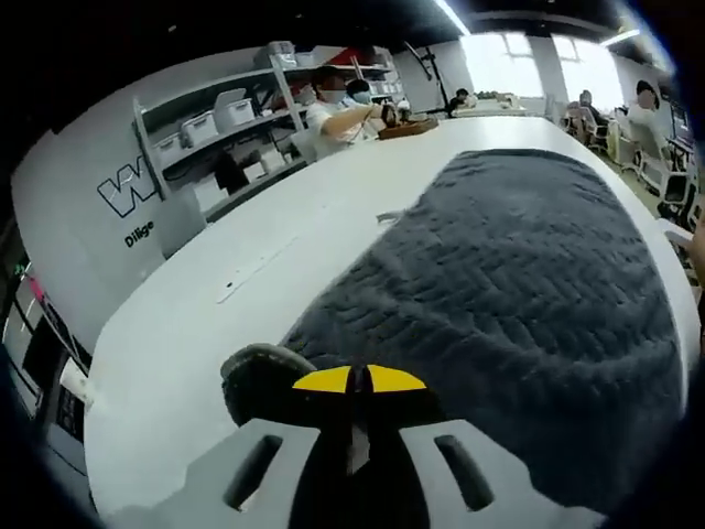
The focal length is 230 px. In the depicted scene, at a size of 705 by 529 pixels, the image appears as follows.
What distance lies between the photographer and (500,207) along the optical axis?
23.3cm

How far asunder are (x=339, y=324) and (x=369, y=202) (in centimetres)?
26.0

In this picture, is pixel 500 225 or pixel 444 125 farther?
pixel 444 125

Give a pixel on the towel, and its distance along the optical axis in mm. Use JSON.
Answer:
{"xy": [518, 321], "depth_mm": 123}

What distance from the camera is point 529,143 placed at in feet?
1.576

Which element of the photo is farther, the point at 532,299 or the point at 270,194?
the point at 270,194

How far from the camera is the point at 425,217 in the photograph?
267mm

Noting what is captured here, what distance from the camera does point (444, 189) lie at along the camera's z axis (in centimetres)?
32.3

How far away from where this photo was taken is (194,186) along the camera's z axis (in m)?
1.783

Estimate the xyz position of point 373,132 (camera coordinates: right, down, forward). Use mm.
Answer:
(106, -813, 1278)

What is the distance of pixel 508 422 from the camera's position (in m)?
0.079

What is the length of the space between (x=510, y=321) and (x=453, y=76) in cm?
612.1

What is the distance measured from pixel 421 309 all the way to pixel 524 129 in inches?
42.36

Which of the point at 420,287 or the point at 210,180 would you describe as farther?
the point at 210,180

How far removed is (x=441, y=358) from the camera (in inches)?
4.98

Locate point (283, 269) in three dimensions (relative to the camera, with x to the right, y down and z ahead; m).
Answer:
(-0.093, 0.006, 0.286)

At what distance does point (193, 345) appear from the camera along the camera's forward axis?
212 mm

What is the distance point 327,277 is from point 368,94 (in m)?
2.143
